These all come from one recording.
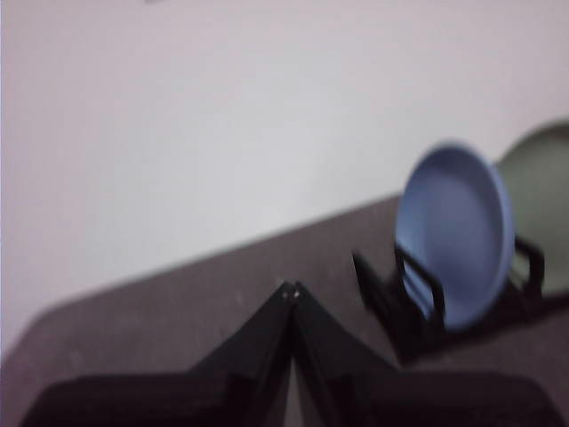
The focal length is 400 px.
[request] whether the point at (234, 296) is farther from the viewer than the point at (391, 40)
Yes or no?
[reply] No.
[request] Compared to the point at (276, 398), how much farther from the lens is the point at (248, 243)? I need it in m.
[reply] 0.687
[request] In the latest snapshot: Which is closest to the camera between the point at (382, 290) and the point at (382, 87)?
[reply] point at (382, 290)
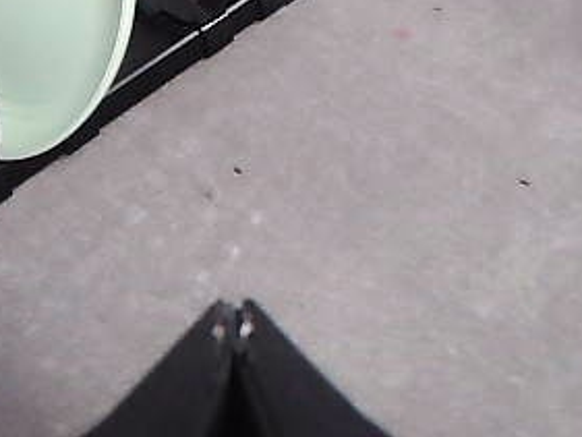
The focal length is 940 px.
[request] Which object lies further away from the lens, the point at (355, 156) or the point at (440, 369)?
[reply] point at (355, 156)
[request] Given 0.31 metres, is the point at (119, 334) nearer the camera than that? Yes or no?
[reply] No.
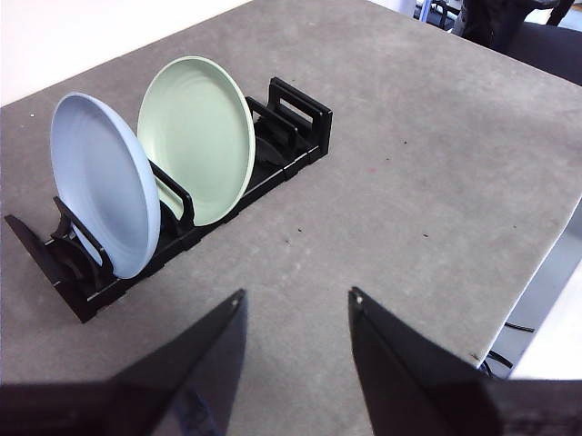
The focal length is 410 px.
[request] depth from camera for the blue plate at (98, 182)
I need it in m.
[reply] 0.480
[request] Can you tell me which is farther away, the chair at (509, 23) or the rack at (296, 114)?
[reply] chair
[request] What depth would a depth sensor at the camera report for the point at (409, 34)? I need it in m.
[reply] 0.886
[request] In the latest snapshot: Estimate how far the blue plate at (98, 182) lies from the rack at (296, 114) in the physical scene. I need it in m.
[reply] 0.301
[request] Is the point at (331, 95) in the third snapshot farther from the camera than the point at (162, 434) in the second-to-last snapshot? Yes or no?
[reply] Yes.
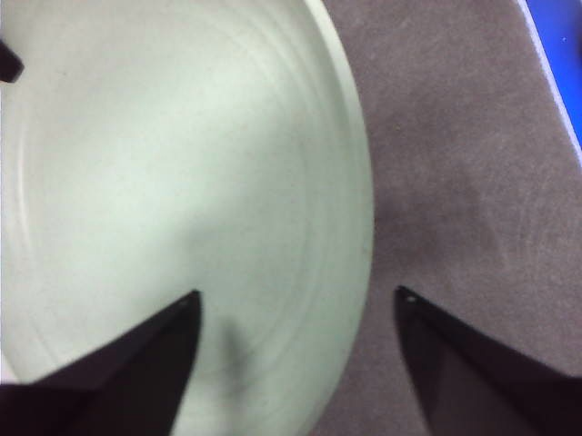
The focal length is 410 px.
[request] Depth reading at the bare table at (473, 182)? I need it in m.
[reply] 0.292
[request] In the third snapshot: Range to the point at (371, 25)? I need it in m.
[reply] 0.906
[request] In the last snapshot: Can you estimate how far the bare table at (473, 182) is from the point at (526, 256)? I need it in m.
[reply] 0.061
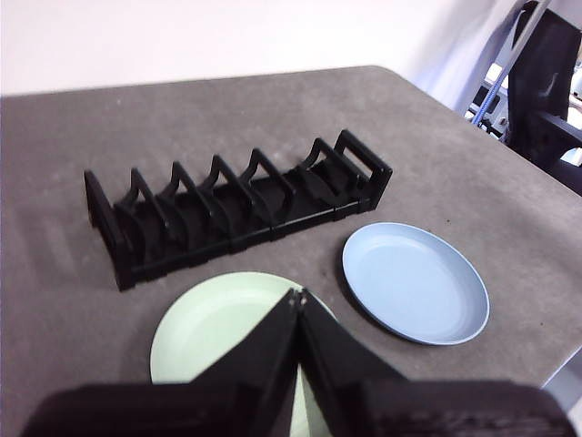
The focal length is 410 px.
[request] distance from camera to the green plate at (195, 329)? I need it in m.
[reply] 0.438
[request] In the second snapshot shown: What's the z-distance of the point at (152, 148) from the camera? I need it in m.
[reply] 0.545
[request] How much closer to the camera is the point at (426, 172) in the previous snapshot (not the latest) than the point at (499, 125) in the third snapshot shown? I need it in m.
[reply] 0.385
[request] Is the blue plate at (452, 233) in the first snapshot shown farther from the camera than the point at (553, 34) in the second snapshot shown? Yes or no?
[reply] No.
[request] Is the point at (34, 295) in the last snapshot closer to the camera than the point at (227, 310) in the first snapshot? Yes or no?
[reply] Yes.
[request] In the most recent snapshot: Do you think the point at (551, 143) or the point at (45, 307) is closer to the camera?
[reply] point at (45, 307)
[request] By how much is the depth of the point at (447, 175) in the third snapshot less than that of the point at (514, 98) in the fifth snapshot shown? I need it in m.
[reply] 0.926
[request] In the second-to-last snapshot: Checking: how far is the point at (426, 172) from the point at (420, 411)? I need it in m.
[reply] 0.201
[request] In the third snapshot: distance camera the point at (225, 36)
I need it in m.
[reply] 0.857
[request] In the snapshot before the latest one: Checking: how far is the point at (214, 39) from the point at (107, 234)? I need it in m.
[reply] 0.092
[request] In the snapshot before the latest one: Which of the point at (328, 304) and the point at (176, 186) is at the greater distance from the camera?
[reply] point at (176, 186)
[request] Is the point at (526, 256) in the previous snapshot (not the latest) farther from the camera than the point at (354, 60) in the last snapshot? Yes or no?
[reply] No.
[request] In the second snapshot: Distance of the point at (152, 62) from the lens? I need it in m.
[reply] 0.556
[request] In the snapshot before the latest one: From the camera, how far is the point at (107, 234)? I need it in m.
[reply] 0.176
